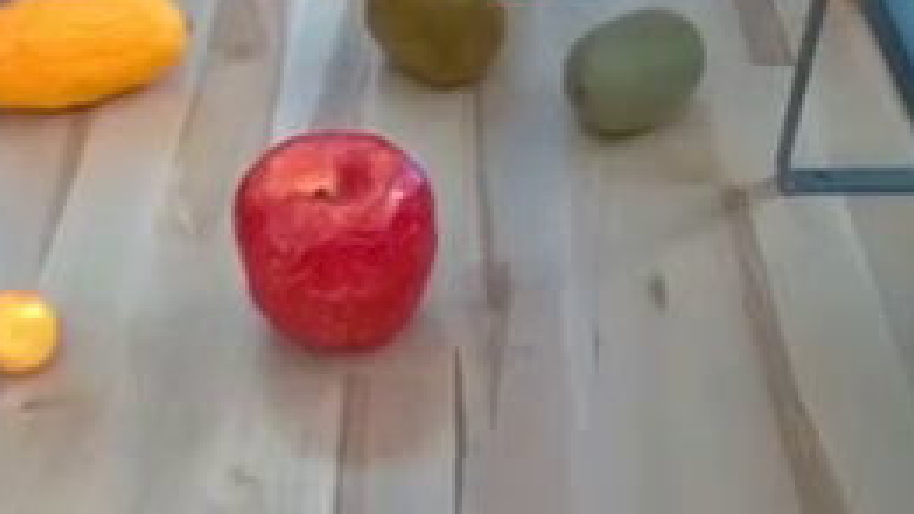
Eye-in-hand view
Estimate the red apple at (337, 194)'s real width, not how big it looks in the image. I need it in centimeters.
I'd estimate 7.0 cm.
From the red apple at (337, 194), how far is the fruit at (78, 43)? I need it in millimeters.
I get 208 mm.
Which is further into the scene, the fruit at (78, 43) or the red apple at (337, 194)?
The fruit.
